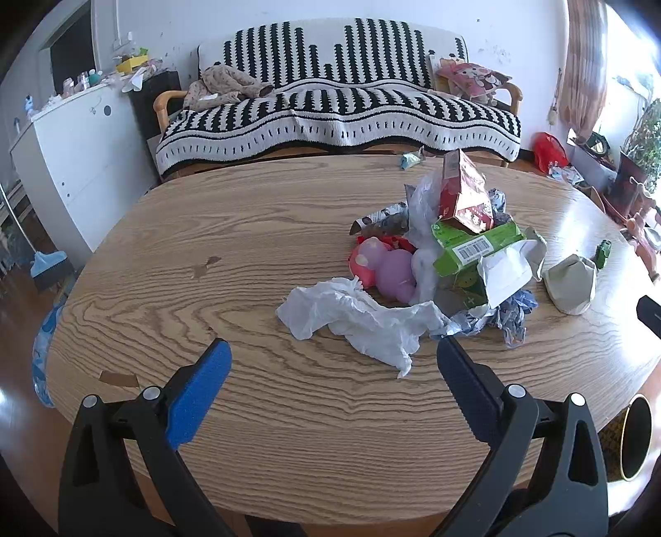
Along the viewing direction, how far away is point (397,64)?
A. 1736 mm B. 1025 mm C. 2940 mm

B

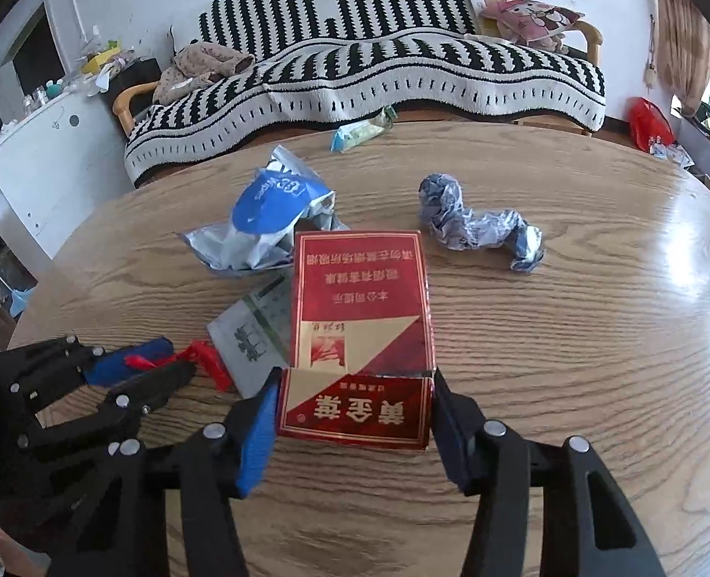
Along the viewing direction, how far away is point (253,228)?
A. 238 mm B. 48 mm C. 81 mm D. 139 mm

D

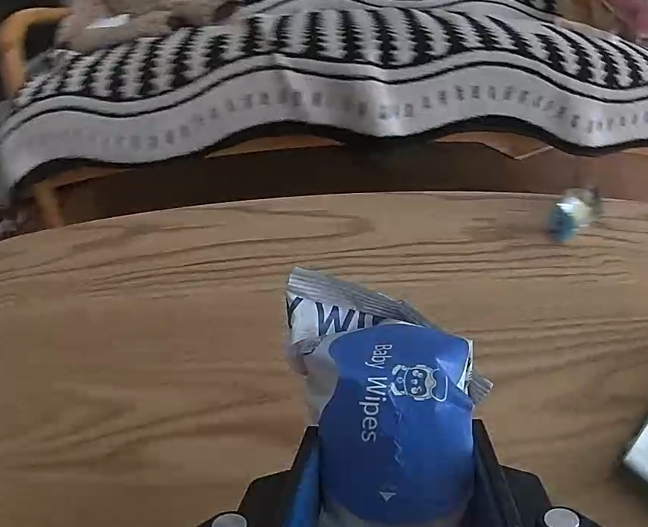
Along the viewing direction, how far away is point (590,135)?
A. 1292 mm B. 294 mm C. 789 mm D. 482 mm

C

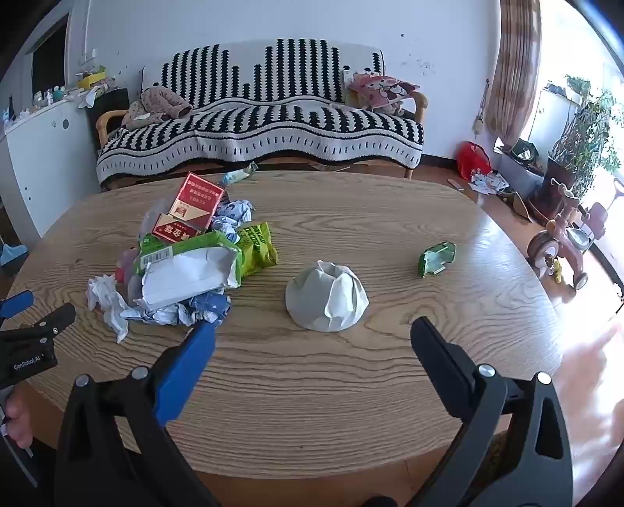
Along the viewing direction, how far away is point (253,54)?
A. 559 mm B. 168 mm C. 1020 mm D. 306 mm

C

